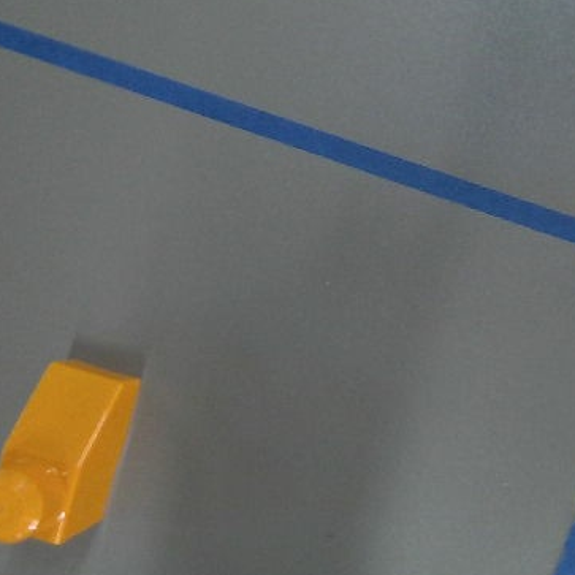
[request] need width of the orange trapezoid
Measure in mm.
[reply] 44
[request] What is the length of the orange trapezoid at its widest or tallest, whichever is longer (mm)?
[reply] 68
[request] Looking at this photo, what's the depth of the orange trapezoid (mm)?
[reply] 275
